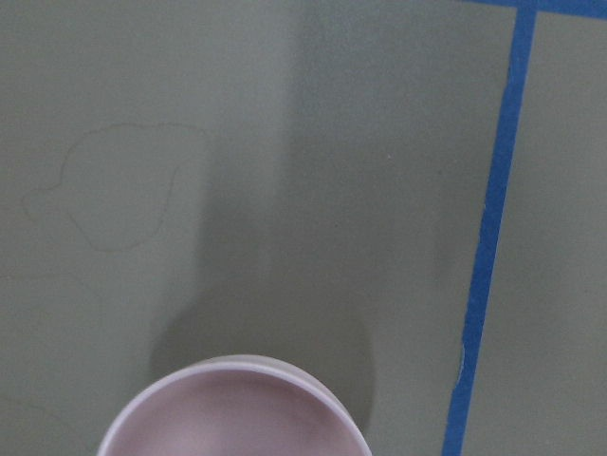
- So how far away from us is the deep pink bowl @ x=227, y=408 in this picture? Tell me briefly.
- Close to 219 mm.
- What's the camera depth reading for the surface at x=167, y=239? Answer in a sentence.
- I'd estimate 231 mm.
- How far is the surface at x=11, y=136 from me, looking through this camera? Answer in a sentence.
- The surface at x=11, y=136 sits about 232 mm away.
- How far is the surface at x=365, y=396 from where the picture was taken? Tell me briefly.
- Somewhere near 229 mm.
